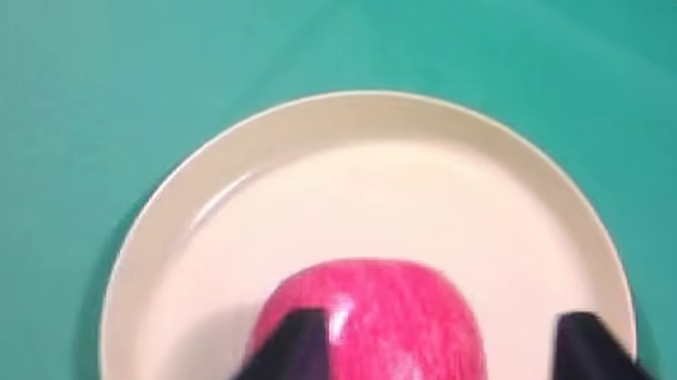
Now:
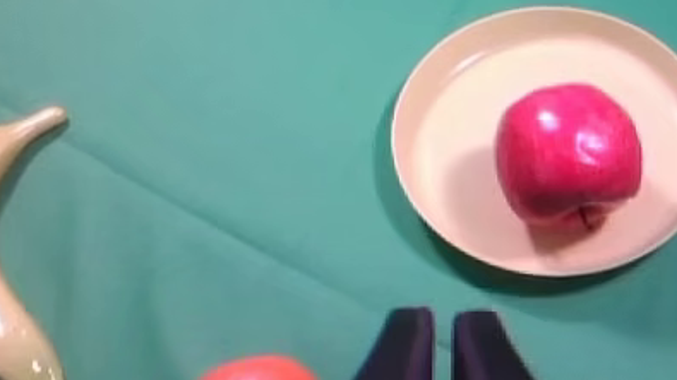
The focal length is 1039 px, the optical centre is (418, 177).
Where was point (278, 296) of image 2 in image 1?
out of view
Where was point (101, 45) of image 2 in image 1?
out of view
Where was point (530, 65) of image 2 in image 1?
[365, 177]
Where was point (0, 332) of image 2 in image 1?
out of view
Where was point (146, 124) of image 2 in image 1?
out of view
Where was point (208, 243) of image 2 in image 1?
out of view
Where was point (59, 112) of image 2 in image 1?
out of view
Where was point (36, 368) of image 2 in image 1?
out of view
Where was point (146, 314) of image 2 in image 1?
out of view
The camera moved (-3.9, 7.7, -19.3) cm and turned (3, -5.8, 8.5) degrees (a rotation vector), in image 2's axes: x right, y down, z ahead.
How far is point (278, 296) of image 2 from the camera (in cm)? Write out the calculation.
In image 1: out of view, so can't triangulate
Estimated depth ≈ 49.3 cm
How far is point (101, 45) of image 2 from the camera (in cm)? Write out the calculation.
In image 1: out of view, so can't triangulate
Estimated depth ≈ 57.5 cm
